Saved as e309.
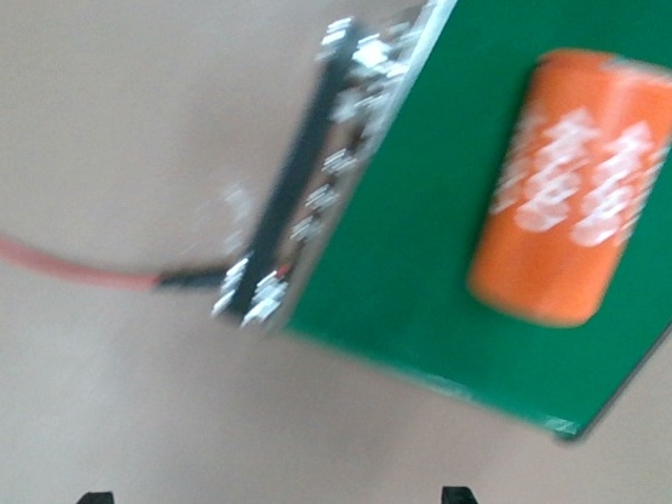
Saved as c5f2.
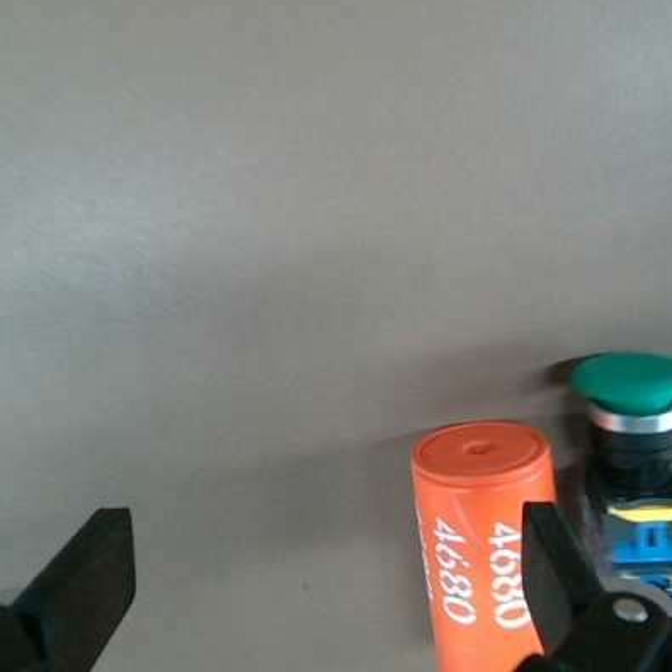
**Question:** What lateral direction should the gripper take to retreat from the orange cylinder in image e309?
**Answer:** left

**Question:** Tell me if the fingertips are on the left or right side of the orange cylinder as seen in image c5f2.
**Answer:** left

